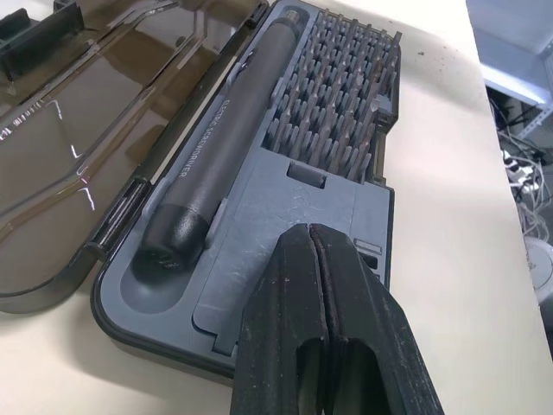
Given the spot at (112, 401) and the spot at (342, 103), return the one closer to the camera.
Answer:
the spot at (112, 401)
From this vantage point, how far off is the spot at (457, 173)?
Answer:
around 7 inches
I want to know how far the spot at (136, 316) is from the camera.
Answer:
around 3 inches
